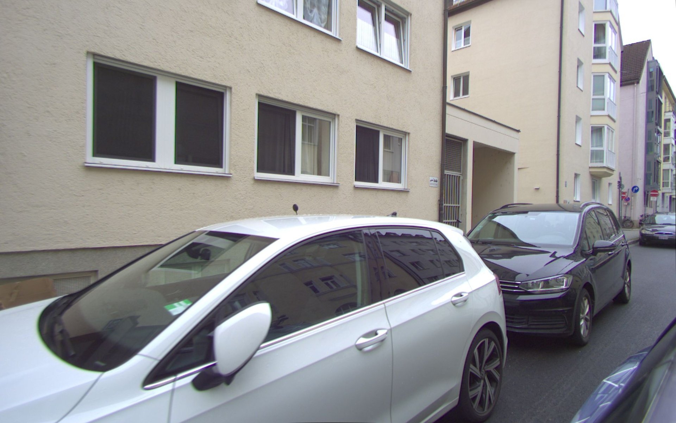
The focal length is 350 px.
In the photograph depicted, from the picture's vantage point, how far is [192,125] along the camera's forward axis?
16.8 feet

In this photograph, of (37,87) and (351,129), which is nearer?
(37,87)

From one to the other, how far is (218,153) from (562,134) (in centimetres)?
1670

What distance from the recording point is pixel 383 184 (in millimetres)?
7915

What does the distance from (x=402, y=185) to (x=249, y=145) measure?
4.10 m

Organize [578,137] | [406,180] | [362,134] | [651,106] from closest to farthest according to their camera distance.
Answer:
[362,134]
[406,180]
[578,137]
[651,106]

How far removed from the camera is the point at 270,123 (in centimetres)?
622

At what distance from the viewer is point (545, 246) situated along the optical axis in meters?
4.38

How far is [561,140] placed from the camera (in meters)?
16.3

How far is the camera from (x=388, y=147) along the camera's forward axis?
28.3ft

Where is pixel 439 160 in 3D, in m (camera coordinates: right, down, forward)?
(2.79, -1.19, 9.16)

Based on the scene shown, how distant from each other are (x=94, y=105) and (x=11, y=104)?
0.78 metres

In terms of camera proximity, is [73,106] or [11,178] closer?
[11,178]

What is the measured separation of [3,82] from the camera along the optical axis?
3.74 meters

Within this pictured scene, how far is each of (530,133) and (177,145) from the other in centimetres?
1736

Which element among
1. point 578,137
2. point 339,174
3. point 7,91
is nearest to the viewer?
point 7,91

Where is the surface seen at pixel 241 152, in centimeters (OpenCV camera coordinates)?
(-146, -84, 553)

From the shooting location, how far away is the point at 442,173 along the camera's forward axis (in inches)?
363

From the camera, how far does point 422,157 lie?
8.68m

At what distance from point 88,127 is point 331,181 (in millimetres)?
3992

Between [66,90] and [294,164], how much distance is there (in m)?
3.36

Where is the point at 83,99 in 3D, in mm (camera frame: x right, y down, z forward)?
(-3005, -1241, 4198)

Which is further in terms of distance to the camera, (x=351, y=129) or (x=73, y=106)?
(x=351, y=129)
